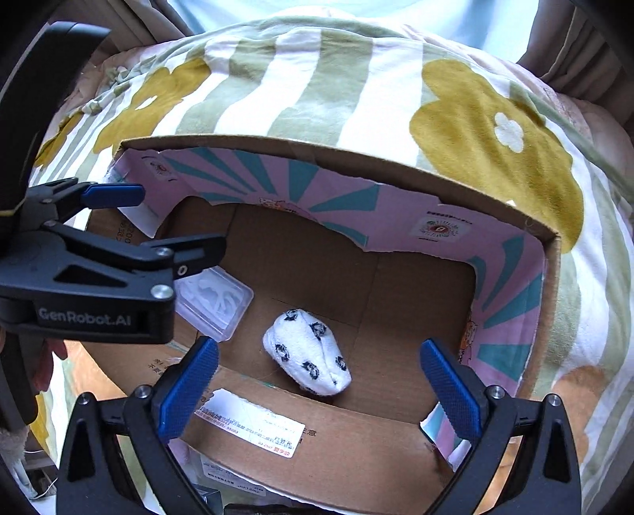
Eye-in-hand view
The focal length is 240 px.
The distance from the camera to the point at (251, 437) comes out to 116 millimeters.
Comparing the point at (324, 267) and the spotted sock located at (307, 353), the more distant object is the point at (324, 267).
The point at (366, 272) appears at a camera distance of 186 millimeters.
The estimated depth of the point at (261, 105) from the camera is 228 millimeters.
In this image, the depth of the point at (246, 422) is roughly 127 millimeters.
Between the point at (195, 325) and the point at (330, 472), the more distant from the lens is the point at (195, 325).
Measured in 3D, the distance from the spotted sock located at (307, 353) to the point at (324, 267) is 69 millimeters.
